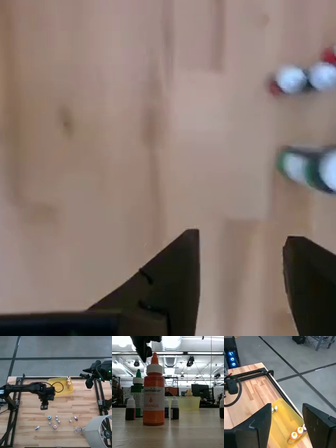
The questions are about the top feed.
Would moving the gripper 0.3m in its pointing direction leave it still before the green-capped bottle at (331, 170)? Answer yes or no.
no
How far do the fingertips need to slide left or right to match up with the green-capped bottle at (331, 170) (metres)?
right: 0.064m
